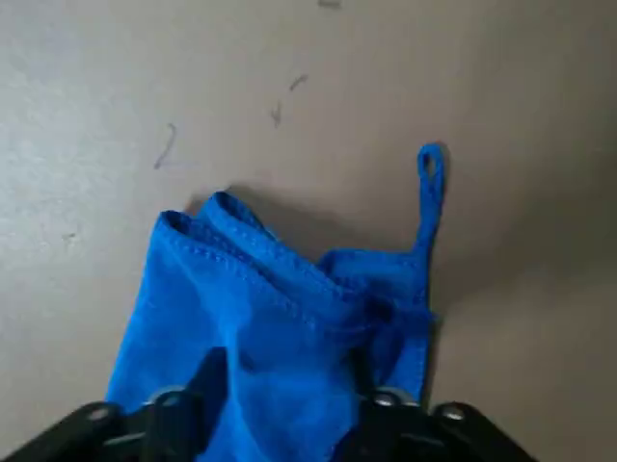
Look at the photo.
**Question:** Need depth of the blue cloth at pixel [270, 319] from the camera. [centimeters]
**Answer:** I'd estimate 14.2 centimeters.

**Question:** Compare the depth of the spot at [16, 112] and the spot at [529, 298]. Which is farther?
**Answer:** The spot at [529, 298] lies farther out.

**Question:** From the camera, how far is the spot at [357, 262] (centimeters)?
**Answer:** Its depth is about 16.0 centimeters.

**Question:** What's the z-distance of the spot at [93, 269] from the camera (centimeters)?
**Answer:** Around 17.0 centimeters.

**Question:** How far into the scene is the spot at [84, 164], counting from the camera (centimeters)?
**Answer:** Roughly 15.2 centimeters from the viewpoint.

